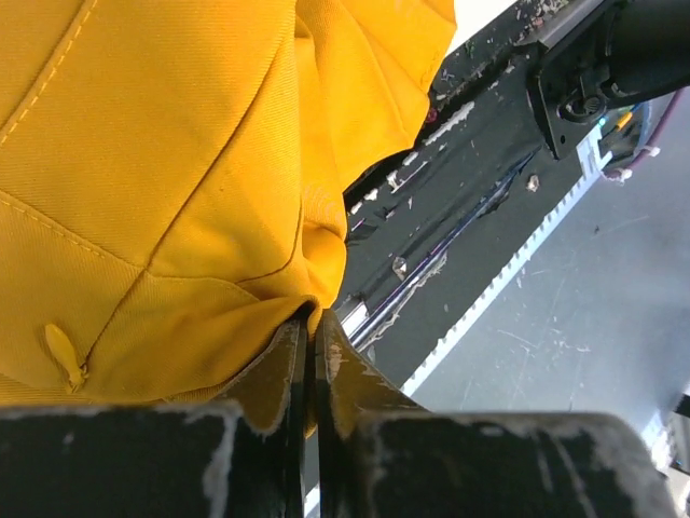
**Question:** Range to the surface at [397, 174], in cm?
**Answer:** 26.1

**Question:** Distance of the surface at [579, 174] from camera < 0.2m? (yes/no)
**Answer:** no

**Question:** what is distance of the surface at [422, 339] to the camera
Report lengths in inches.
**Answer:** 11.5

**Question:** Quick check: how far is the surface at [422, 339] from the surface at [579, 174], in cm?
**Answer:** 19.3

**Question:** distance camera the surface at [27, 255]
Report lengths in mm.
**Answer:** 95

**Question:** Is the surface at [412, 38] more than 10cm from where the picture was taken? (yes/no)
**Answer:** yes

